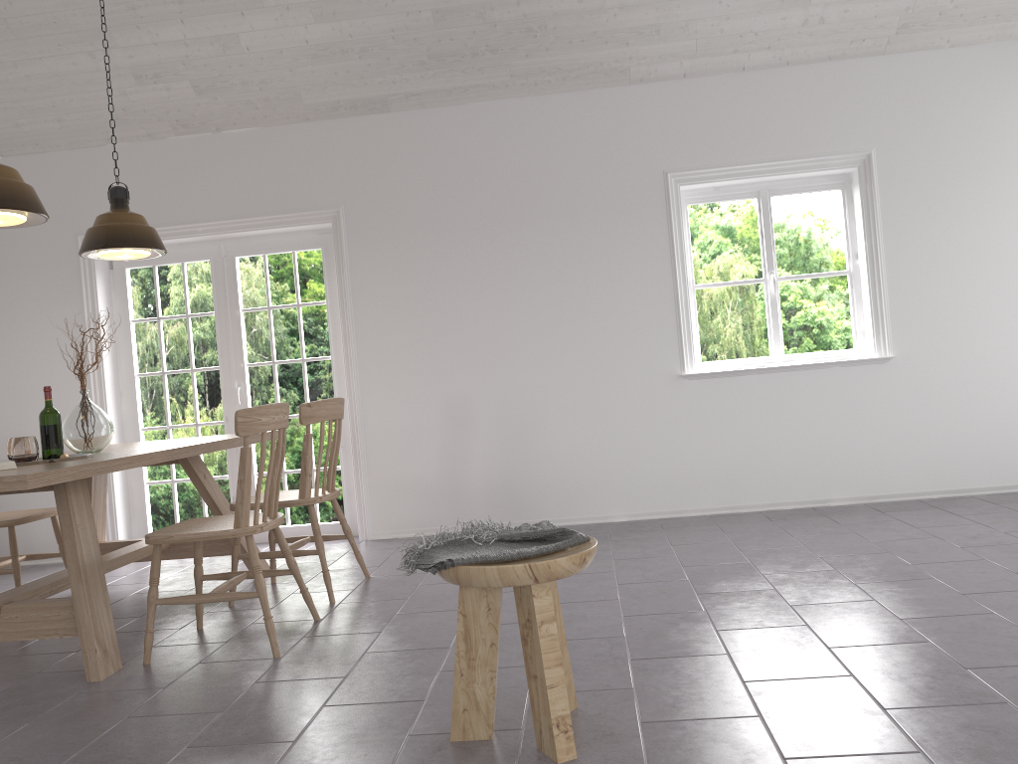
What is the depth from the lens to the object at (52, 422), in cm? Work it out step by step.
Edge pixels: (48, 385), (53, 458)
True size across the line of sight ~ 29.8 cm
Size in the image = sqrt((53 - 48)**2 + (458 - 385)**2) = 73 px
Focal length ~ 880 px
Distance from the camera = focal length * true size / size in the image = 880 * 29.8 / 73 = 359.2 cm
